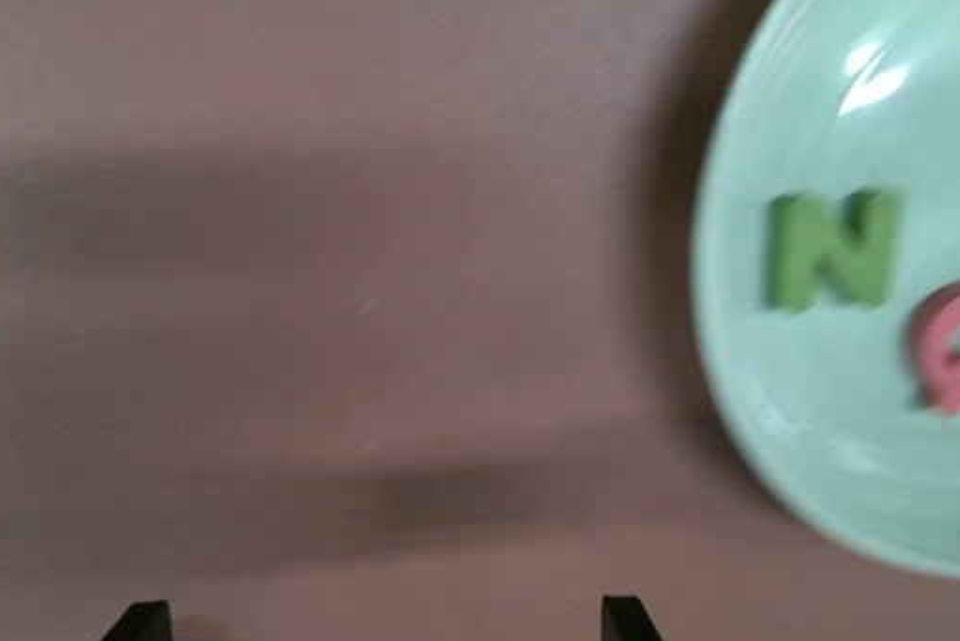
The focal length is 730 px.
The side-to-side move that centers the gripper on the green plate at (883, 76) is 12.5 cm to the right.
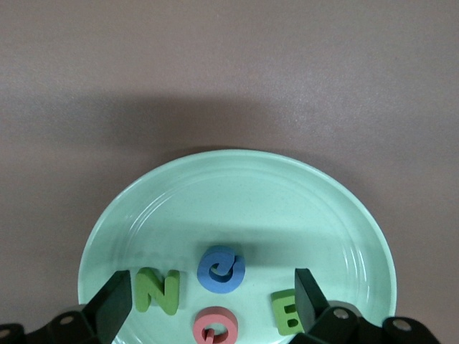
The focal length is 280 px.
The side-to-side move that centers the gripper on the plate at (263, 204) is 3.2 cm to the right.
